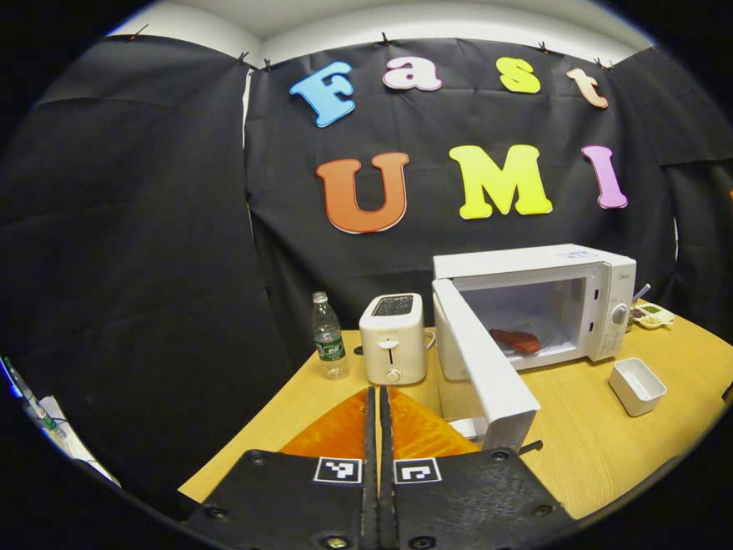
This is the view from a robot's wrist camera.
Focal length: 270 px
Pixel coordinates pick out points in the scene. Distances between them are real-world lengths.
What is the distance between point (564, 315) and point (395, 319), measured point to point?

37.2 cm

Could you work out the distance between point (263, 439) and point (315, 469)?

38.9 cm

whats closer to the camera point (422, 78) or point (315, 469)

Point (315, 469)

